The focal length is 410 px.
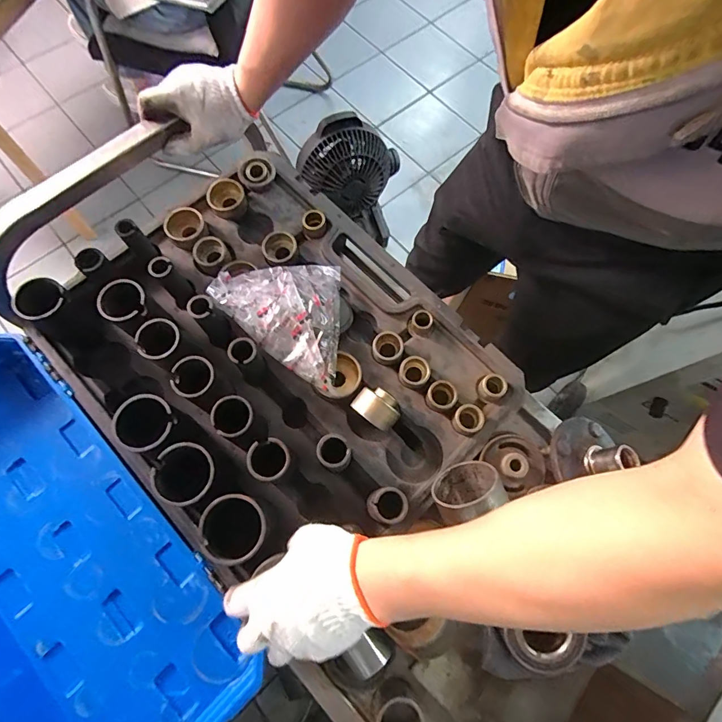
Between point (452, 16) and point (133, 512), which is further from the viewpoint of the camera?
point (452, 16)

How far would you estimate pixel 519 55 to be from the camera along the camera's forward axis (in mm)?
233

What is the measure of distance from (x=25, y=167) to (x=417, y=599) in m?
2.04

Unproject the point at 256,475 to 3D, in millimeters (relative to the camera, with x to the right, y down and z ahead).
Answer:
(-107, 117, 418)

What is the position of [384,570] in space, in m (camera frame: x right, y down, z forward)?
(0.017, 0.153, 0.295)

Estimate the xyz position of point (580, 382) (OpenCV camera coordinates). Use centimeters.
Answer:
(64.8, 6.5, 121.0)

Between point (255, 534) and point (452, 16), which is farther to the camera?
point (452, 16)

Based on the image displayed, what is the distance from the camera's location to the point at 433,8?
1.92 m

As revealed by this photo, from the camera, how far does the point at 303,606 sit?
0.32m

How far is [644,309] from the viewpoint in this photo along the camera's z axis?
50.6cm

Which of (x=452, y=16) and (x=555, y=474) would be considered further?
(x=452, y=16)

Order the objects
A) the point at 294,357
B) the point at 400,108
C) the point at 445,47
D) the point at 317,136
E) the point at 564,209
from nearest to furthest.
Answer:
the point at 564,209, the point at 294,357, the point at 317,136, the point at 400,108, the point at 445,47

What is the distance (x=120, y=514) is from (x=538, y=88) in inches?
23.01

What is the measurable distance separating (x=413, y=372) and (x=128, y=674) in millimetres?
473

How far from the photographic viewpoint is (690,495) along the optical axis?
21.6 cm

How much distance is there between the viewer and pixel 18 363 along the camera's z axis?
1.823 feet

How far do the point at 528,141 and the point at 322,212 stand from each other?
39.4 centimetres

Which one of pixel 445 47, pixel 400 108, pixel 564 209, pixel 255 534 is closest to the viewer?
pixel 564 209

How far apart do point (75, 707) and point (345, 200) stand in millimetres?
1199

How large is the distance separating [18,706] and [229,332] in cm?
45.0

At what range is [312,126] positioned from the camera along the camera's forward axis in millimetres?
1721

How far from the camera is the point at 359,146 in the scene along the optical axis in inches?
46.57

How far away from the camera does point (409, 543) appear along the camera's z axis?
11.93 inches
